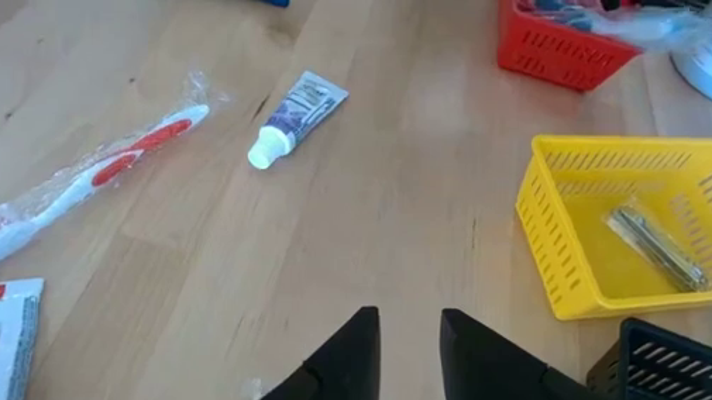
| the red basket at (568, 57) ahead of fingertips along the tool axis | 31.1 cm |
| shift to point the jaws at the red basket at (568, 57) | right 15.1 cm, up 7.5 cm |
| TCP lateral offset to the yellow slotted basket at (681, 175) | right 21.4 cm |
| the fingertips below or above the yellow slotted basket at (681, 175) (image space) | below |
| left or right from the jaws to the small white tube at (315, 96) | left |
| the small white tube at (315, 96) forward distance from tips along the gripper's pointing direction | 24.9 cm |
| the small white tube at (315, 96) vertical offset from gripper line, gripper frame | up 4.5 cm |
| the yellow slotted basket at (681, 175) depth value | 32.8 cm |
